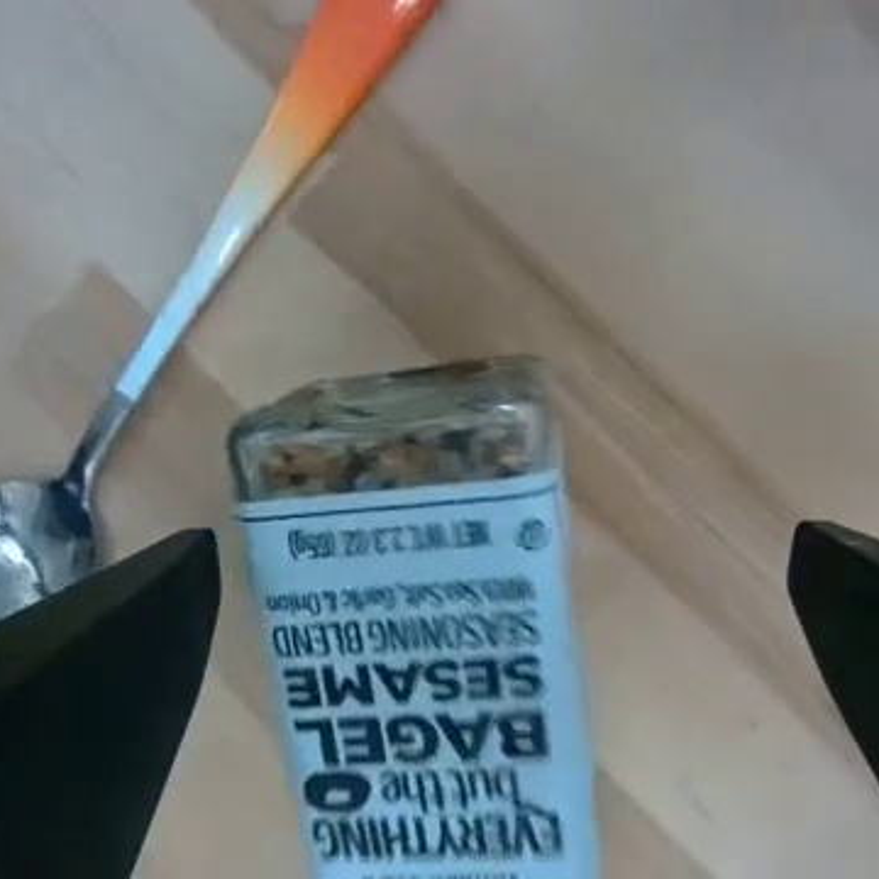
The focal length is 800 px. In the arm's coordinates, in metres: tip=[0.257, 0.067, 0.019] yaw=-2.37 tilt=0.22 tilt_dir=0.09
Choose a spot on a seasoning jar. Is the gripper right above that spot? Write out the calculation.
Seasoning jar: pixel (396, 467)
Where the gripper would land: (527, 569)
Error right in the image ~ -0.016 m
Error up in the image ~ 0.017 m
Image right, in the arm's axes = (cos(yaw), sin(yaw)) = (cos(-2.37), sin(-2.37)) = (-0.717, -0.697)
Image up, in the arm's axes = (-sin(yaw), cos(yaw)) = (0.697, -0.717)
Move = error right * image right + error up * image up = -0.016 * (-0.717, -0.697) + 0.017 * (0.697, -0.717) = (0.023, -0.001) m
Target = tip + move = (0.257, 0.067) + (0.023, -0.001) = (0.280, 0.066) m
Length of the move = sqrt(0.023**2 + (-0.001)**2) = 0.023 m
Lined up (within 0.02 m)? 0.023 >= 0.02, so no
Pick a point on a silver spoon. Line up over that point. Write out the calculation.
Silver spoon: pixel (6, 550)
Where the gripper would land: (527, 569)
Error right in the image ~ -0.092 m
Error up in the image ~ -0.008 m, after correcting for the viewing angle (in raw pixels, the point is above the landing spot)
Image right, in the arm's axes = (cos(yaw), sin(yaw)) = (cos(-2.37), sin(-2.37)) = (-0.717, -0.697)
Image up, in the arm's axes = (-sin(yaw), cos(yaw)) = (0.697, -0.717)
Move = error right * image right + error up * image up = -0.092 * (-0.717, -0.697) + (-0.008) * (0.697, -0.717) = (0.060, 0.070) m
Target = tip + move = (0.257, 0.067) + (0.060, 0.070) = (0.317, 0.137) m
Length of the move = sqrt(0.060**2 + 0.070**2) = 0.092 m
Already lined up (within 0.02 m)? 0.092 >= 0.02, so no
